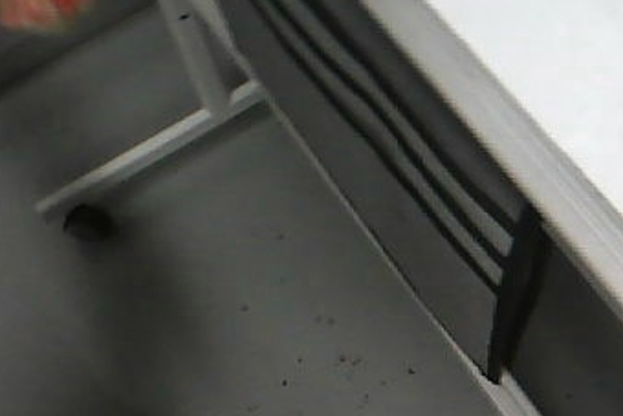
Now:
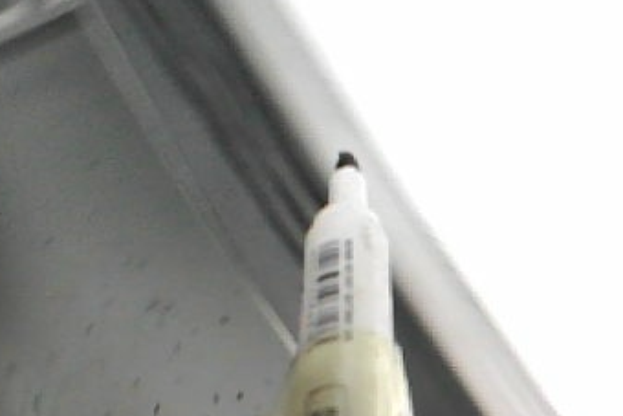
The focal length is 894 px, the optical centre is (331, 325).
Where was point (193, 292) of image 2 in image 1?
[378, 343]
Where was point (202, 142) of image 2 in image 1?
[372, 165]
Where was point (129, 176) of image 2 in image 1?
[316, 240]
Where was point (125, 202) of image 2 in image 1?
[314, 263]
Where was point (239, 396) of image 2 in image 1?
out of view
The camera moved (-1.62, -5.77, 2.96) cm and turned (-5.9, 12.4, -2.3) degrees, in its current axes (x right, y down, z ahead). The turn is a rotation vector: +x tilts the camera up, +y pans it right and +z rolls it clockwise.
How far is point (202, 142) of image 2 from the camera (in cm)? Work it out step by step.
In image 1: (372, 165)
Lens distortion: small
Without the rotation = (372, 165) rotated by (5.9, -12.4, 2.3) degrees = (184, 63)
Disparity in y = 63 − 142 = -79 px
Pixels from centre = 63 − 325 = -262 px
Depth = (focal length × move down − pixels from centre × move ahead) / disparity = (894 × (-5.77) − (-262) × 2.96) / (-79) = (-5158.38 − (-775.52)) / (-79) = -4382.86 / (-79) = 55.5 cm
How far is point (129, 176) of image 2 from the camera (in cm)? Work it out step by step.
In image 1: (316, 240)
Lens distortion: small
Without the rotation = (316, 240) rotated by (5.9, -12.4, 2.3) degrees = (122, 137)
Disparity in y = 137 − 176 = -39 px
Pixels from centre = 137 − 325 = -188 px
Depth = (focal length × move down − pixels from centre × move ahead) / disparity = (894 × (-5.77) − (-188) × 2.96) / (-39) = (-5158.38 − (-556.48)) / (-39) = -4601.9 / (-39) = 118.0 cm
